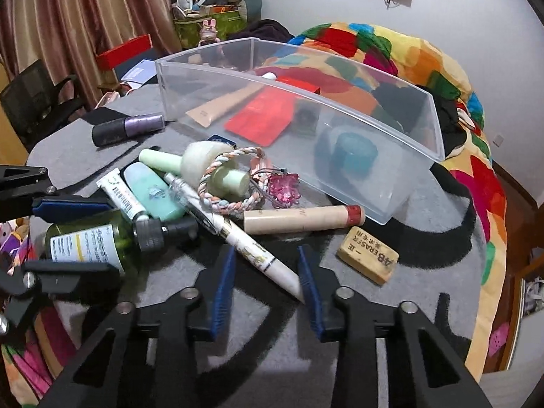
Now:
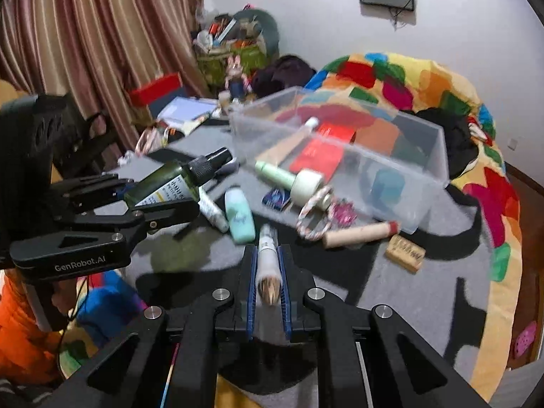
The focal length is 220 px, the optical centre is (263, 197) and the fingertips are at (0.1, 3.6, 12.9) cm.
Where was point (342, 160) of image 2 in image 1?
[294, 117]
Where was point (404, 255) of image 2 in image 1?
[367, 258]
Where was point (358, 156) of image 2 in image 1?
[317, 110]
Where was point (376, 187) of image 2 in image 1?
[337, 155]
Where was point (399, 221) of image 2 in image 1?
[365, 206]
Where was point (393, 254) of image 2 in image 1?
[349, 255]
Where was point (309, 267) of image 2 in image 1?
[211, 263]
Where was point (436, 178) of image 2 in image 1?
[424, 148]
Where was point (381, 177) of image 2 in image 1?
[345, 143]
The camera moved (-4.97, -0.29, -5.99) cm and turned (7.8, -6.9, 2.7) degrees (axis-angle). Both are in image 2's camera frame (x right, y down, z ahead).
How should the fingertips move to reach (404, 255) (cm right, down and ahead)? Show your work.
Same point in image 1: (367, 258)
Lens distortion: too large to triangulate
Depth ≈ 16.9 cm
Right of the camera ≈ 13.1 cm
Down from the camera ≈ 5.4 cm
Offset = (right, down, depth) - fingertips = (13.1, 5.4, 16.9) - (0.1, 3.6, 12.9) = (13.0, 1.8, 4.0) cm
If I closed now, would that point be between the fingertips? no
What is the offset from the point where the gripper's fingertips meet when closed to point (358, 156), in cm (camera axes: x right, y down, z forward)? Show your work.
Same point in image 1: (317, 110)
Lens distortion: too large to triangulate
Depth ≈ 18.7 cm
Right of the camera ≈ 8.8 cm
Down from the camera ≈ -3.8 cm
Offset = (right, down, depth) - fingertips = (8.8, -3.8, 18.7) - (0.1, 3.6, 12.9) = (8.7, -7.4, 5.8) cm
If I closed now, would that point be between the fingertips? no
